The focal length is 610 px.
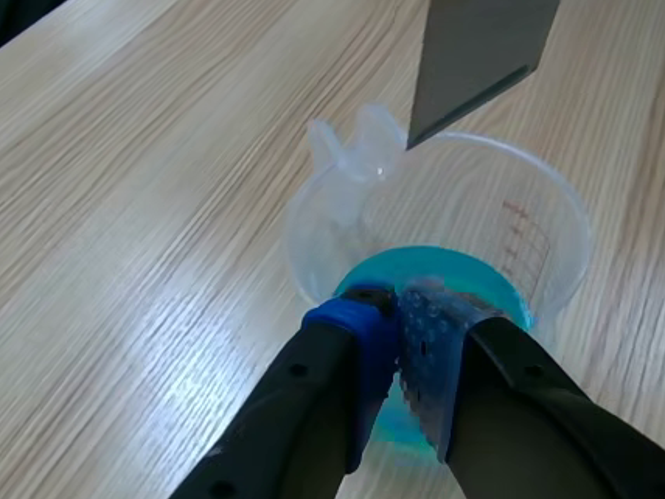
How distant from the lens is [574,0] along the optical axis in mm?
437

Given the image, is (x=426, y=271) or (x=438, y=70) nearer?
(x=438, y=70)

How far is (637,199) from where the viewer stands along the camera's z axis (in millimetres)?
313

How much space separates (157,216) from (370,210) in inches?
5.01

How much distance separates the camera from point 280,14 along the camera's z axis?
0.43m

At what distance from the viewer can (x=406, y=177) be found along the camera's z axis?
231mm

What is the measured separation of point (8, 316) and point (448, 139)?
207 mm

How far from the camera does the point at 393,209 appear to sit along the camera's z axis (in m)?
0.24

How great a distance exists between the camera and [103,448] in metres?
0.24

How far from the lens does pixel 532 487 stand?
0.260 ft

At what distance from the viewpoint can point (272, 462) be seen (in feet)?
0.23

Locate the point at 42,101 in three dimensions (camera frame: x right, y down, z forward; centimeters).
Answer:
(-17.4, -8.8, 37.4)

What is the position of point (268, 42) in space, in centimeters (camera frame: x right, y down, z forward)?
(-4.2, -13.5, 40.9)

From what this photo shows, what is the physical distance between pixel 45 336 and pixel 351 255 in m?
0.14

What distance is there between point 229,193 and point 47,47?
0.625ft

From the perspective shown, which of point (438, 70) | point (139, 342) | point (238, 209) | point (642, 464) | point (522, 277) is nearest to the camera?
point (642, 464)

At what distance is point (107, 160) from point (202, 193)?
2.42 inches

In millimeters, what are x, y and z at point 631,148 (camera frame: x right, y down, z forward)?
(167, -56, 338)

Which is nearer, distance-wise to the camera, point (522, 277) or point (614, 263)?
point (522, 277)

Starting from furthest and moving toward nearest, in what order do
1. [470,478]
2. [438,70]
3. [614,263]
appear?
[614,263] > [438,70] > [470,478]

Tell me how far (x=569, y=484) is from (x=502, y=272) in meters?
0.17

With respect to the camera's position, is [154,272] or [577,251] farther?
[154,272]

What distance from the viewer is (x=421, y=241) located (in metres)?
0.25
